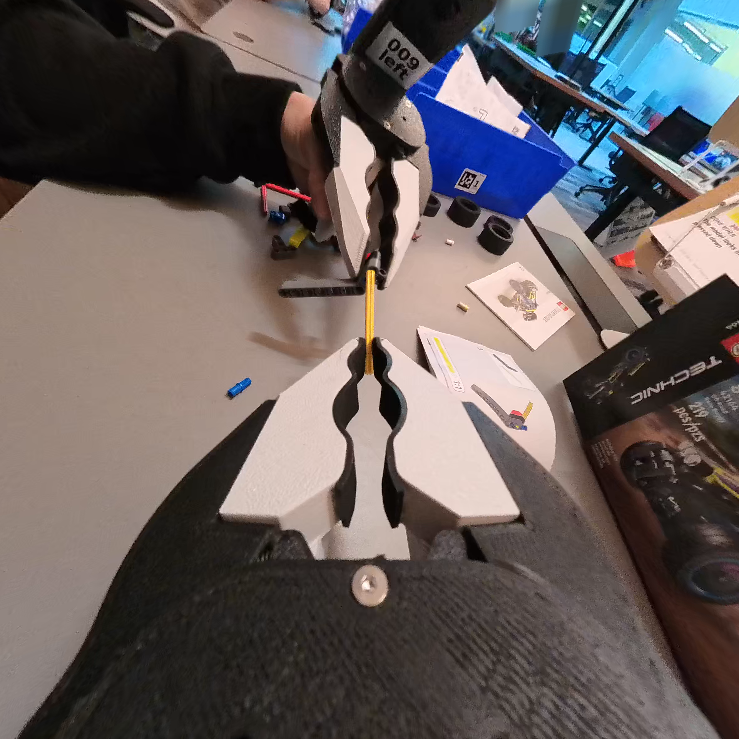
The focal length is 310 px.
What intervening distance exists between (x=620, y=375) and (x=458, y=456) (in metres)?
0.263

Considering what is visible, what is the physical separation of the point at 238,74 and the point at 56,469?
0.284 meters

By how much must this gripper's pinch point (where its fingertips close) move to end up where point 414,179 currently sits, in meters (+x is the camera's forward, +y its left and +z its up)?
(0.069, -0.032, 0.122)

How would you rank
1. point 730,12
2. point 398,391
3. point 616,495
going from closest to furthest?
point 398,391
point 616,495
point 730,12

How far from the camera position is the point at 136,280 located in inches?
8.37

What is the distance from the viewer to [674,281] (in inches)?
11.81

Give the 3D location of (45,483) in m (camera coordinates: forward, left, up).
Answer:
(0.139, 0.145, -0.051)

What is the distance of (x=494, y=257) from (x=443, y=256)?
3.79 inches

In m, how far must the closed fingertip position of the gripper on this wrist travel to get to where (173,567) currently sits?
0.115

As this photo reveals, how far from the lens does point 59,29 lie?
0.679 ft

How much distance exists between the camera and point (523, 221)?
21.72 inches

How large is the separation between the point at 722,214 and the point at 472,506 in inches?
17.76

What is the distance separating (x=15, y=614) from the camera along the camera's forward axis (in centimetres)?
11.6

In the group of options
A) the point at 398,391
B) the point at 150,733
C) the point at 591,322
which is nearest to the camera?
the point at 150,733

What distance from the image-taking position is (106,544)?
135 millimetres

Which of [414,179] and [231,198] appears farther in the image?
[231,198]

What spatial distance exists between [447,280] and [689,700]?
0.359 meters

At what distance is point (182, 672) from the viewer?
0.135ft

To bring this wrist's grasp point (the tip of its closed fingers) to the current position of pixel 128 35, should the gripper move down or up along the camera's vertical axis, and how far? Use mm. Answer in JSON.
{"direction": "up", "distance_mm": 666}

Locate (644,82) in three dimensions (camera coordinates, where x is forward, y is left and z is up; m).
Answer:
(4.607, -4.080, 4.263)

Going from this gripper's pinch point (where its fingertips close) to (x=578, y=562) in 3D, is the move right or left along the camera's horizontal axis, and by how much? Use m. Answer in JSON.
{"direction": "right", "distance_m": 0.038}

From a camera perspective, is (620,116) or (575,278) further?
(620,116)

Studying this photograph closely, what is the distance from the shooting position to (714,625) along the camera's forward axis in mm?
180

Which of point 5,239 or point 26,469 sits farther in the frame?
point 5,239

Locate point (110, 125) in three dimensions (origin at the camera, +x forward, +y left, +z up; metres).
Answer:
(0.222, 0.185, 0.175)

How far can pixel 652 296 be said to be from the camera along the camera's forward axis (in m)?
1.931

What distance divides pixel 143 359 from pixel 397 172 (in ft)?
0.664
